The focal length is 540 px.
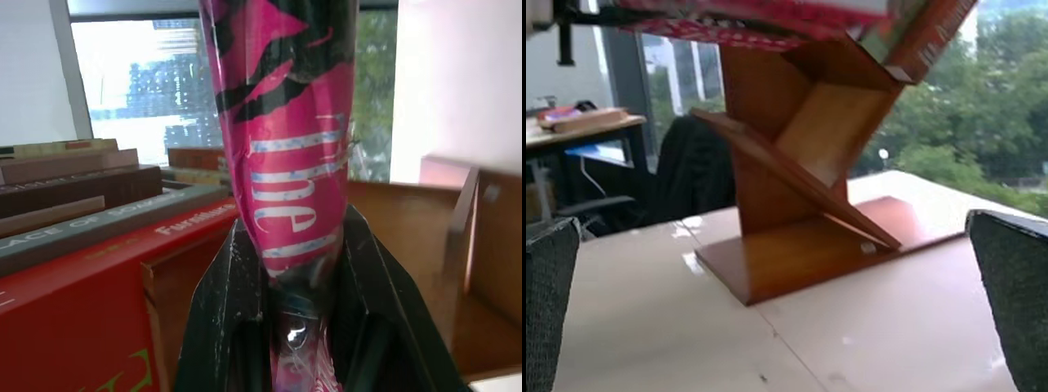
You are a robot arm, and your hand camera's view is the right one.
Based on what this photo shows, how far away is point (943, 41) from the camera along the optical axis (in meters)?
0.472

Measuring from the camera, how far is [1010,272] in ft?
0.304

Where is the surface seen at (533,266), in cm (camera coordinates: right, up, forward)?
(-3.8, -1.1, 7.7)

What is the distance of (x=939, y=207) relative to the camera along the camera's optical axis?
65.6 cm

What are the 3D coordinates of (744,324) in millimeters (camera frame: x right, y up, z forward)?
(-40, -115, 483)

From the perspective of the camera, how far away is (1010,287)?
0.093 m

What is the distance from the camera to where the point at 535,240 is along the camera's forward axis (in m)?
0.079

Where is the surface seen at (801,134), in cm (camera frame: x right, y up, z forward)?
(1.5, 7.0, 61.1)

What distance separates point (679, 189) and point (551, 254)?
903 mm

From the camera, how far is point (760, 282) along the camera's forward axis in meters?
0.529

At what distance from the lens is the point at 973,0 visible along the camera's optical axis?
47.4 cm

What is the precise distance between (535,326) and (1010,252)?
0.076 metres

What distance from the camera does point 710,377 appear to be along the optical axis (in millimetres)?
418

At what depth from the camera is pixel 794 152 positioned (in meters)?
0.603
